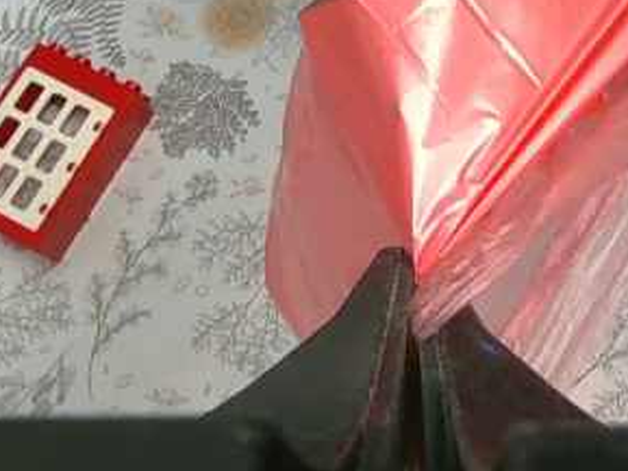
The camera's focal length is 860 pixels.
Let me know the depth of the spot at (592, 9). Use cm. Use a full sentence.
The spot at (592, 9) is at a depth of 14 cm.
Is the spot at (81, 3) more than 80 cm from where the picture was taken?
No.
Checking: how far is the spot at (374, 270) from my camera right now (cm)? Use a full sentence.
From where the picture was taken, the spot at (374, 270) is about 13 cm away.
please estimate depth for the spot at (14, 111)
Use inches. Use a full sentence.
The spot at (14, 111) is at a depth of 18 in.
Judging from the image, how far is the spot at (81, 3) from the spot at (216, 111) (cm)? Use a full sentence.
A string stretched from the spot at (81, 3) to the spot at (216, 111) would measure 11 cm.
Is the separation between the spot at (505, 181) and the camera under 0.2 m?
Yes.
